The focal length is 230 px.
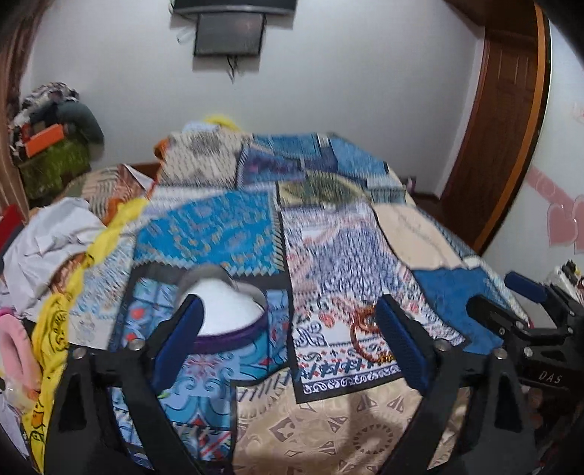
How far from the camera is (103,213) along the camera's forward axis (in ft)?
2.11

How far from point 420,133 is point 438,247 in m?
1.74

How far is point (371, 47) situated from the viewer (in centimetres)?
109.4

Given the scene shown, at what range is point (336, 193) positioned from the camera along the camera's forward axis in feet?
1.78

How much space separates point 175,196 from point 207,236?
0.909 feet

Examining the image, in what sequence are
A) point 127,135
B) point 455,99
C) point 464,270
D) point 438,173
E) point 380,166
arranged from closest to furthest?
point 464,270
point 380,166
point 127,135
point 455,99
point 438,173

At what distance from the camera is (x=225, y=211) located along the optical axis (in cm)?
38.9

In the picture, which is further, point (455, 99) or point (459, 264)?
point (455, 99)

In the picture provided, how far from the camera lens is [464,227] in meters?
1.60

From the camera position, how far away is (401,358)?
0.08m

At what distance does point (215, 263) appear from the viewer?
0.982 ft

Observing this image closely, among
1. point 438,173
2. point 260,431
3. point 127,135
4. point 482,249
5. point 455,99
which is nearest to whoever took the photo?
point 260,431

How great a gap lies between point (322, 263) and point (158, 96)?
149.5 cm

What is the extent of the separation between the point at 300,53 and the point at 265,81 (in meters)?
0.29

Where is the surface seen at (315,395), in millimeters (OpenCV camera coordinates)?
(17, 116, 139)

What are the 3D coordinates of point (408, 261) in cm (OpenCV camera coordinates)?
(16.9, 3.5, 30.1)

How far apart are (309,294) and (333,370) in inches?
3.67

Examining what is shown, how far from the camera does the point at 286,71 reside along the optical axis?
1.16 metres

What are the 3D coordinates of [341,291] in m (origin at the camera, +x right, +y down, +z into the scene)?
(0.052, 0.057, 0.234)

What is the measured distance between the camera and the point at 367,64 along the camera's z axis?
1.18 metres

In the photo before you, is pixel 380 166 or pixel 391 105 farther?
pixel 391 105

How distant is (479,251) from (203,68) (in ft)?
6.49

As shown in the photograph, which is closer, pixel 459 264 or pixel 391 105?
pixel 459 264
